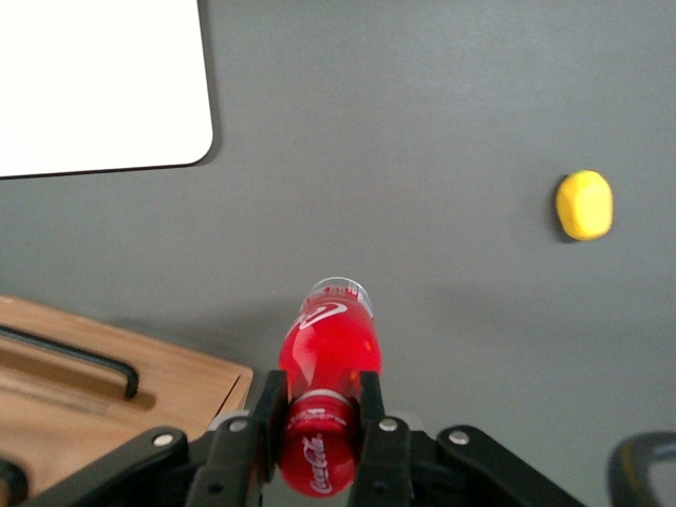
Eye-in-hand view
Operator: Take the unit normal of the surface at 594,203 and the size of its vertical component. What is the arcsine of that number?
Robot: approx. 85 deg
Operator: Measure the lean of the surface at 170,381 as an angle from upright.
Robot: approx. 3 deg
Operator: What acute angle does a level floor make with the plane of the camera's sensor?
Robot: approx. 11 deg
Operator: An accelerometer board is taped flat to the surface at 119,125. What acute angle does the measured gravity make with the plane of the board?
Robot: approx. 89 deg
